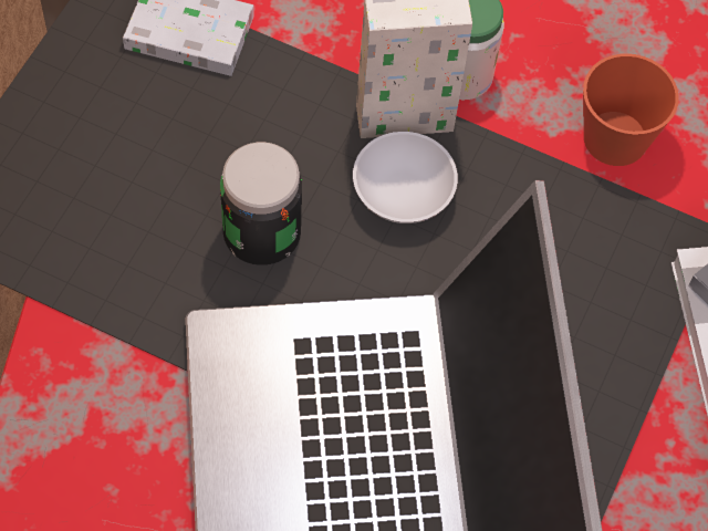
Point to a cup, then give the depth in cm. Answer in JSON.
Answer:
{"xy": [626, 106], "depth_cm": 154.5}

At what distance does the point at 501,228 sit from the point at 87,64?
469 millimetres

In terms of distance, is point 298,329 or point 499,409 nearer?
point 499,409

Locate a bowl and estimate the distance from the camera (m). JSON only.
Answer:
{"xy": [405, 177], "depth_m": 1.507}

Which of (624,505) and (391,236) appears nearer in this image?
(624,505)

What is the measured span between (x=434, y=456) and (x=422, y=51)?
0.350m

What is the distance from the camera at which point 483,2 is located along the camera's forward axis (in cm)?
147.8

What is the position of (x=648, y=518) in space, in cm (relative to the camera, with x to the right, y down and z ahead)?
(24.9, 21.4, 137.0)

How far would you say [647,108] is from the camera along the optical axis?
1.528 metres

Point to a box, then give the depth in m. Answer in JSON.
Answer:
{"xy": [190, 31], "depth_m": 1.553}

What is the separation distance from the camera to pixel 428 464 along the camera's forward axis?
136.8 cm

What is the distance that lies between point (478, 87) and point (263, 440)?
0.406 meters

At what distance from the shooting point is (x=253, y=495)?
1.350m

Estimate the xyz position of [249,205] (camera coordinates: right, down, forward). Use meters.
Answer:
(-0.088, -0.051, 1.369)

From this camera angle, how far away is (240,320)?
4.671 ft

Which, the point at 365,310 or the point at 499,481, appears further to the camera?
the point at 365,310

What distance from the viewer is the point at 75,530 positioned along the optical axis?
4.413 feet

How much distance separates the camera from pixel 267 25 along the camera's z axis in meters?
1.587

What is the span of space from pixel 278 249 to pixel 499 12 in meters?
0.296

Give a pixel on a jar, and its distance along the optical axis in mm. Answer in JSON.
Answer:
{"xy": [261, 204], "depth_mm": 1369}

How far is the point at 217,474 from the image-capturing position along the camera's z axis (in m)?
1.358
